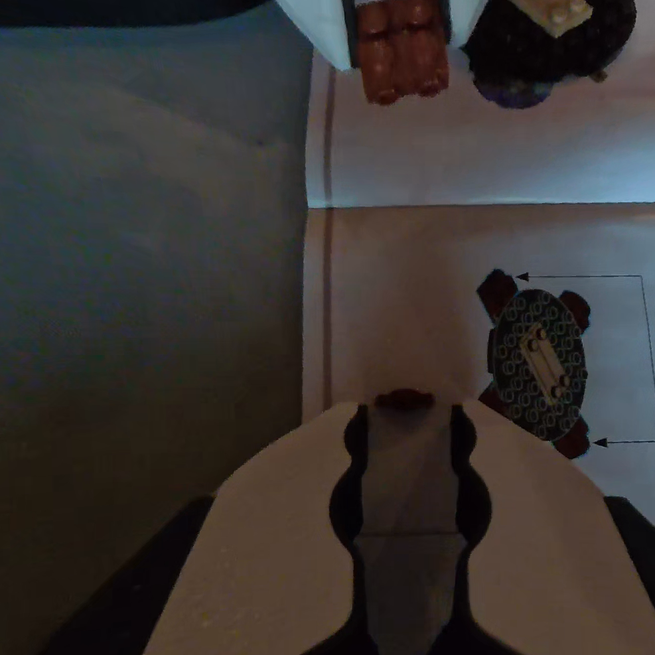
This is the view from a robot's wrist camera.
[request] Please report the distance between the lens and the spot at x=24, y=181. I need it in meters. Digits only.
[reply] 0.198
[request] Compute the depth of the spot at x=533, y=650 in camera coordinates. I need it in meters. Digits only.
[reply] 0.057
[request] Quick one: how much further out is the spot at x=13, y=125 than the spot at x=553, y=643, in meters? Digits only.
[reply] 0.151
